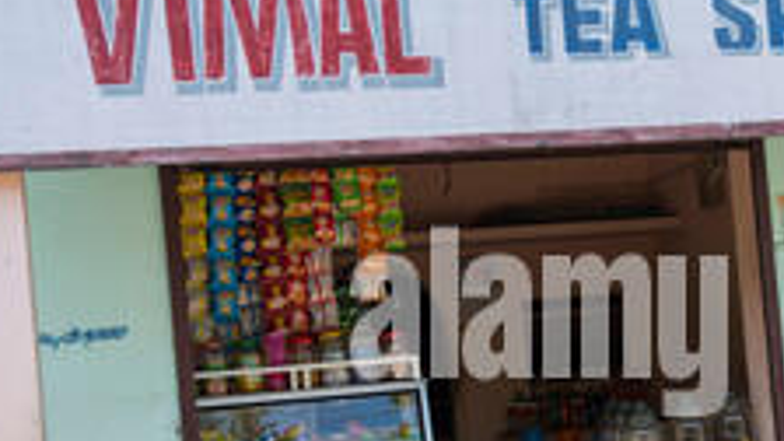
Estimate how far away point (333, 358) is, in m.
7.21
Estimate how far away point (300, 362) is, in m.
7.15
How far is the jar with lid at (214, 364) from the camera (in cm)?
698.0
